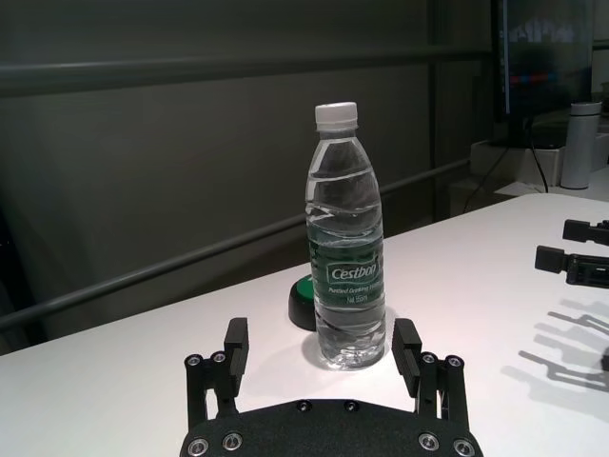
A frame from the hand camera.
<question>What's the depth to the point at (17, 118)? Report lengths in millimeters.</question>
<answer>roughly 680 millimeters</answer>
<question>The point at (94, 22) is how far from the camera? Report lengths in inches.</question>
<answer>roughly 28.2 inches</answer>
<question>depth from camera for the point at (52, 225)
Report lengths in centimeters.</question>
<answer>roughly 75.0 centimeters</answer>
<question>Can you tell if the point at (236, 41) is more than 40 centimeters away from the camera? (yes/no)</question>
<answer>yes</answer>
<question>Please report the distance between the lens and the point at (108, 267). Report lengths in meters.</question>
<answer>roughly 0.829 meters</answer>
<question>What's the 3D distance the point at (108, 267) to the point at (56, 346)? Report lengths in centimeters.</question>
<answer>roughly 44.3 centimeters</answer>
